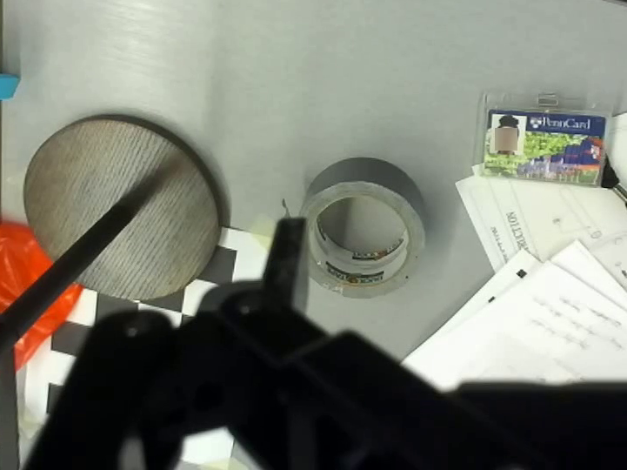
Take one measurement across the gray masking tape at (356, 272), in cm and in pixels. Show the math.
True size ≈ 11.3 cm
Opposite edges: (356, 157), (372, 297)
Size in the image = √((372 − 356)² + (297 − 157)²) = 141 px
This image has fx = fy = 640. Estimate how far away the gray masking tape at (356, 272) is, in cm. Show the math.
Depth = focal length × true size ÷ size in the image = 640 × 11.3 ÷ 141 = 51.3 cm
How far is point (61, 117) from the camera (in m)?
0.537
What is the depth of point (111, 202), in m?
0.546
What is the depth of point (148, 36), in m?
0.503
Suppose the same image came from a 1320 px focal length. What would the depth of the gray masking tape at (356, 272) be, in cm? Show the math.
Depth = focal length × true size ÷ size in the image = 1320 × 11.3 ÷ 141 = 105.8 cm
